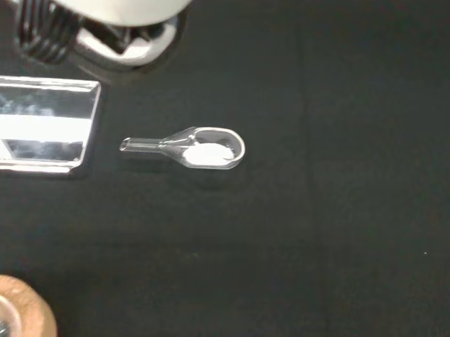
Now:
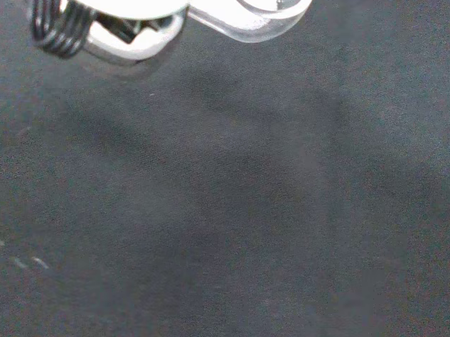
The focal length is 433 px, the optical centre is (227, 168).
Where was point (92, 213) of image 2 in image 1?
[211, 233]
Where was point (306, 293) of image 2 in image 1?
[310, 253]
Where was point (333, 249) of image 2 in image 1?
[320, 232]
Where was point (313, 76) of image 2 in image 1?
[297, 152]
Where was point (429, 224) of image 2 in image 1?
[364, 214]
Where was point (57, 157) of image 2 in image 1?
[191, 211]
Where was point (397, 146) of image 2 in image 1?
[344, 179]
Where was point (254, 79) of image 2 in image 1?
[269, 159]
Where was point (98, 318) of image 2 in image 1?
[224, 274]
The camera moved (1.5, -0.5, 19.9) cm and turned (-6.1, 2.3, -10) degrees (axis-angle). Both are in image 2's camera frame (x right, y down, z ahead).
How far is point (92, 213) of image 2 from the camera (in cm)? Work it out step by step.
Same point in image 1: (211, 233)
Lens distortion: small
With the camera's turn undone = (211, 233) rotated by (6.1, -2.3, 10) degrees = (187, 182)
Disparity in x = 187 - 92 = 95 px
Pixels from centre = 187 - 227 = -40 px
Depth = (focal length * move right - pixels from centre * move ahead) / disparity = (433 * 1.5 - (-40) * 19.9) / 95 = (649.5 - (-796)) / 95 = 1445.5 / 95 = 15.2 cm
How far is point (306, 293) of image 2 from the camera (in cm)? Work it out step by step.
Same point in image 1: (310, 253)
Lens distortion: small
With the camera's turn undone = (310, 253) rotated by (6.1, -2.3, 10) degrees = (279, 217)
Disparity in y = 217 - 293 = -76 px
Pixels from centre = 217 - 168 = 49 px
Depth = (focal length * move down - pixels from centre * move ahead) / disparity = (433 * (-0.5) - 49 * 19.9) / (-76) = (-216.5 - 975.1) / (-76) = -1191.6 / (-76) = 15.7 cm
